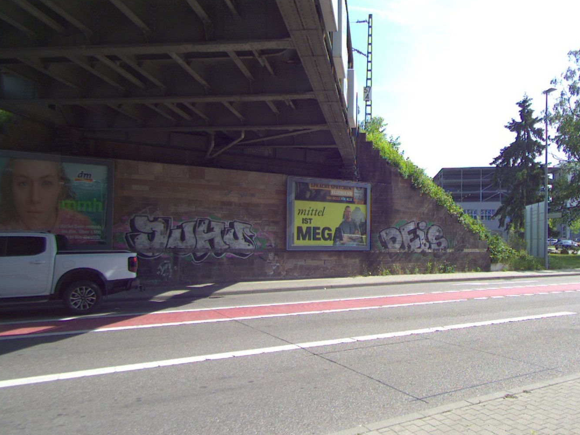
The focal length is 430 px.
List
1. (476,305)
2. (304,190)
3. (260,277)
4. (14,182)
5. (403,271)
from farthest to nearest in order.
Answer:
1. (403,271)
2. (304,190)
3. (260,277)
4. (14,182)
5. (476,305)

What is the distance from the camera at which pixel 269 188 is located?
1716 centimetres

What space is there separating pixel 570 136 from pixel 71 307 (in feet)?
121

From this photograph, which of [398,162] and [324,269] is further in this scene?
[398,162]

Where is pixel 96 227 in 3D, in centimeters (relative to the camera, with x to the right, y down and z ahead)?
(-614, 33, 1446)

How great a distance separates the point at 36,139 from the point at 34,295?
23.5 feet

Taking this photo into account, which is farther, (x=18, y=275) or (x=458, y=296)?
(x=458, y=296)

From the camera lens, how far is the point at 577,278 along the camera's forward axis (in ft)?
55.5

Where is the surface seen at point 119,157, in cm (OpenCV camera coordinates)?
(-562, -190, 1506)

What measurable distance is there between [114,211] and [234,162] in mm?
5297

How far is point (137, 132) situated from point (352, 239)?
30.4ft

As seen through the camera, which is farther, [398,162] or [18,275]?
[398,162]

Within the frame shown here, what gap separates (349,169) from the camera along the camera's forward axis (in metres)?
19.1

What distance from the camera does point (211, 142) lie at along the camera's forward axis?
659 inches

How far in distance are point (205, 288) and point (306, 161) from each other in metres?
8.19

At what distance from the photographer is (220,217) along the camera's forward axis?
16355 mm

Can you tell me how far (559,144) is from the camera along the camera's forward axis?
126 ft

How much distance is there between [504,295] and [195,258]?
34.0 feet

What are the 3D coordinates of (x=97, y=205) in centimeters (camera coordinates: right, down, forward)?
(-610, -34, 1448)

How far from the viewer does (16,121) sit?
14.4 metres

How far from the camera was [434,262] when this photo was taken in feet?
66.7

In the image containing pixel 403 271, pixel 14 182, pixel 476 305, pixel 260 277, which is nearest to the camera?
pixel 476 305

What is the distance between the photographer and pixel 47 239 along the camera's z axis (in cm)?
1017
